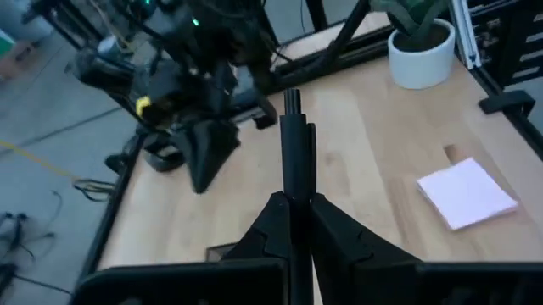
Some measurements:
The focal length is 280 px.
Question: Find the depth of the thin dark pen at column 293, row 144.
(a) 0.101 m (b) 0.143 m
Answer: a

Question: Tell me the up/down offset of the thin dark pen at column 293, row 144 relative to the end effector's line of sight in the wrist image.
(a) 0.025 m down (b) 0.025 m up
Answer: b

